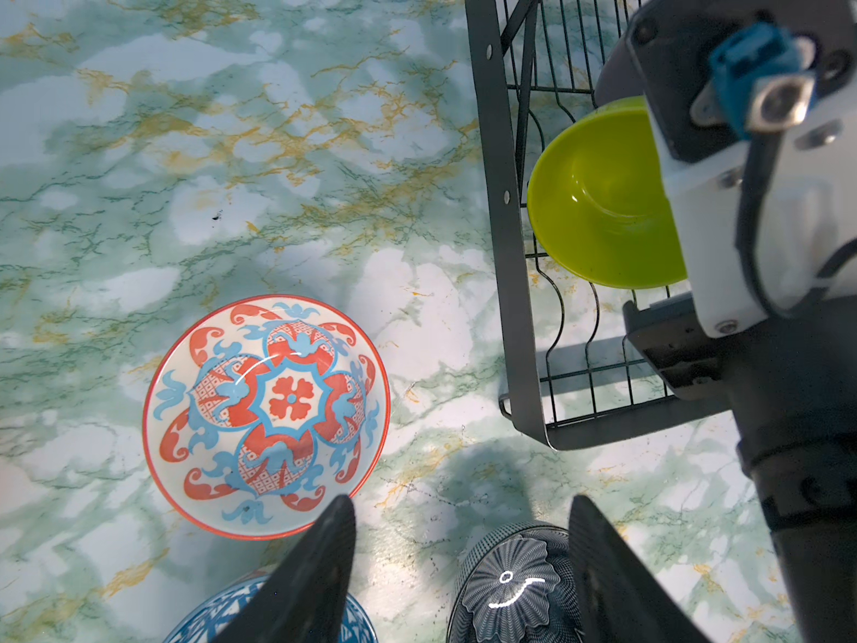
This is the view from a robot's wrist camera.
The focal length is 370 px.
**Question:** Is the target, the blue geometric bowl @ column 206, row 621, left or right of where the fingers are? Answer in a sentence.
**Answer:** Pretty sure it's left.

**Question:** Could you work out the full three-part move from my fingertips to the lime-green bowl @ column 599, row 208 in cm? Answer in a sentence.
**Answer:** Move 9.6 cm to the right, 3.4 cm up and 18.3 cm forward.

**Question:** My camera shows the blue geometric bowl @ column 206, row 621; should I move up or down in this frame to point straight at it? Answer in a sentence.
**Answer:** Head down to aim at the blue geometric bowl @ column 206, row 621.

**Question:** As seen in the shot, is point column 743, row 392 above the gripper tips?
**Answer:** Yes.

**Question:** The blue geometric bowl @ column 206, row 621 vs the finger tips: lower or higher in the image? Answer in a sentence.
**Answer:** The blue geometric bowl @ column 206, row 621 is lower in the image.

